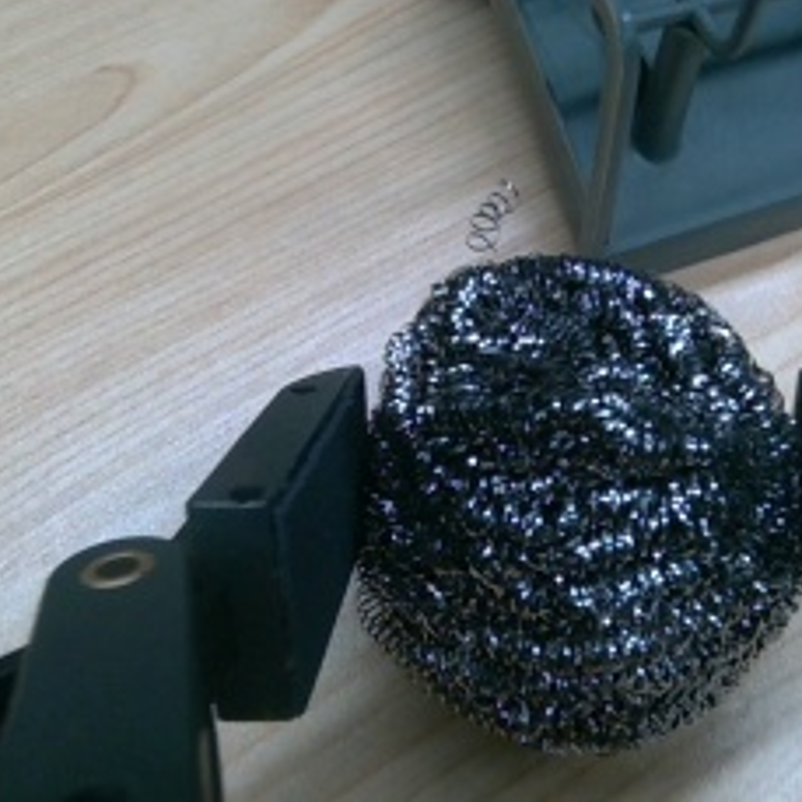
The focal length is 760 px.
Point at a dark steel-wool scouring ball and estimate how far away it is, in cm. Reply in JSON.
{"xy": [583, 572], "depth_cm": 7.3}
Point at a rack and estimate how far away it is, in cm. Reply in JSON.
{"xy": [765, 92], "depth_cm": 14.0}
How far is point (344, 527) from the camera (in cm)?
8.3
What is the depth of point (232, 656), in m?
0.07
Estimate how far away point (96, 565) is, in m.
0.07
